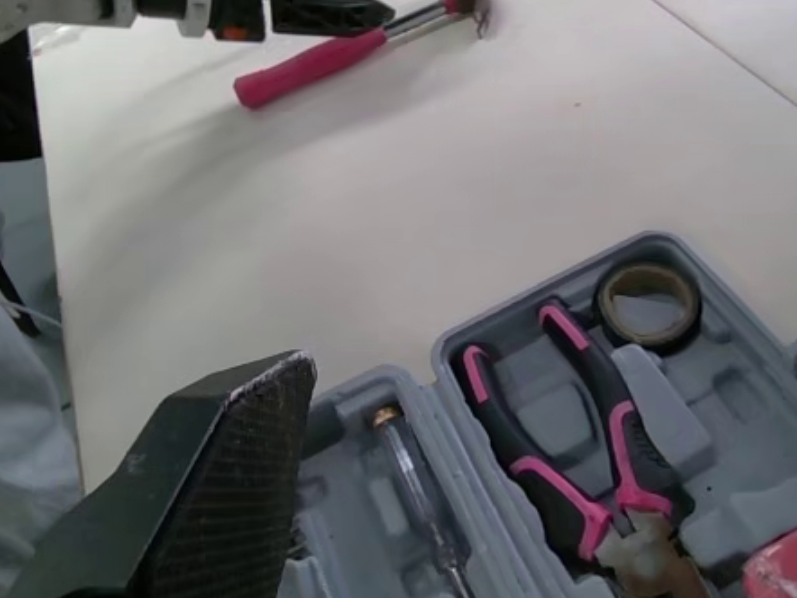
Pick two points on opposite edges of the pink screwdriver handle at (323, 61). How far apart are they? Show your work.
Real size: about 10.1 cm
Endpoints: (238, 96), (385, 36)
Apparent size = sqrt((385 - 238)^2 + (96 - 36)^2) = 159 px
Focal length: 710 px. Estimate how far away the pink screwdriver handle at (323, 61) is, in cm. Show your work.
Depth = focal length * real size / apparent size = 710 * 10.1 / 159 = 45.1 cm
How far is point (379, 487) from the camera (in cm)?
27.0
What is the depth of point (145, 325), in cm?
35.3
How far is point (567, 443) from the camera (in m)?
0.27
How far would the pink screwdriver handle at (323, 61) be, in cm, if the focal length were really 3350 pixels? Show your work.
Depth = focal length * real size / apparent size = 3350 * 10.1 / 159 = 212.8 cm
